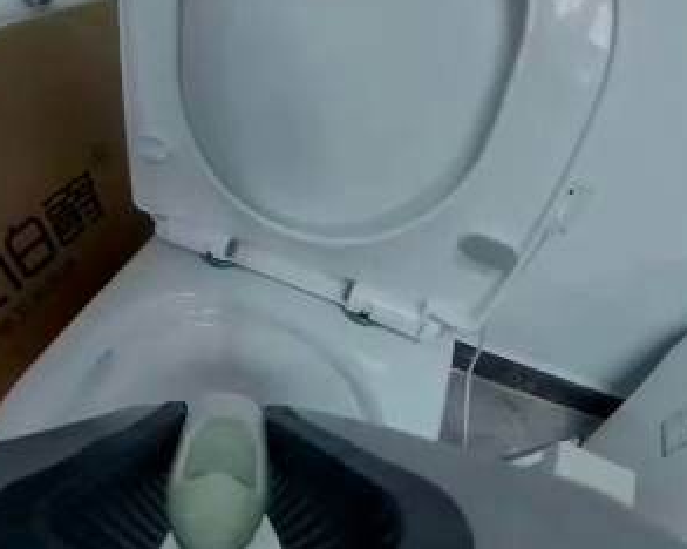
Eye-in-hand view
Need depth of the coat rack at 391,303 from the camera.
I can't tell, because I don't see any coat rack.
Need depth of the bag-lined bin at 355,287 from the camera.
I can't see the bag-lined bin here.
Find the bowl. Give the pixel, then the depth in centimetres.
188,339, 33 cm
